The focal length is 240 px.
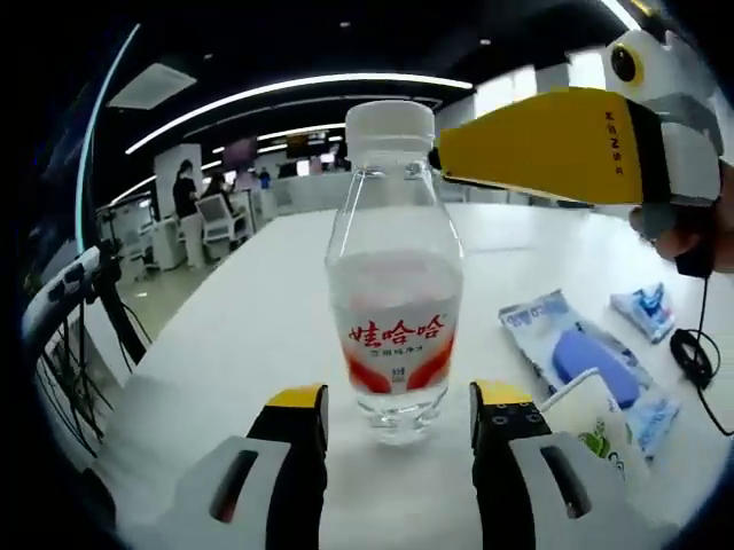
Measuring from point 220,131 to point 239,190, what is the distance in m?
2.297

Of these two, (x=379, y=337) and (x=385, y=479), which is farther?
(x=385, y=479)

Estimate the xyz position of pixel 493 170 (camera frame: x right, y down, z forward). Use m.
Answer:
(0.032, -0.035, 0.064)

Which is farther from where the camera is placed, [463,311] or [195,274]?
[195,274]

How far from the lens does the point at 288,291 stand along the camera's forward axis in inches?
12.66

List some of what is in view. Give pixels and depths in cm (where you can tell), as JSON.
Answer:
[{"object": "upright water bottle", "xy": [393, 285]}, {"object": "packets", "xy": [536, 320], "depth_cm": 21.8}, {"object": "white table", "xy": [229, 344], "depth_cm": 21.6}]

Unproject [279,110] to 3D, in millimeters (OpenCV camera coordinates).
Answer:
(-2180, -3348, 3488)

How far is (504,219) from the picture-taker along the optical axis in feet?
2.376

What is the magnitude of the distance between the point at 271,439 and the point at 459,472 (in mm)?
111

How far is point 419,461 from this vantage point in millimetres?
119

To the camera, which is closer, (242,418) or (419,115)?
(419,115)

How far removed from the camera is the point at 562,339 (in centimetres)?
19.0

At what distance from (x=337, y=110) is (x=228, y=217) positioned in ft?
10.571

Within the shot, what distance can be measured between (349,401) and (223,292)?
0.968 feet

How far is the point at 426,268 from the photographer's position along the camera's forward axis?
77 mm

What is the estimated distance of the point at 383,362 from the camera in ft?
0.290

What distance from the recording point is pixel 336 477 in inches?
4.26

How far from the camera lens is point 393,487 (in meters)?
0.103
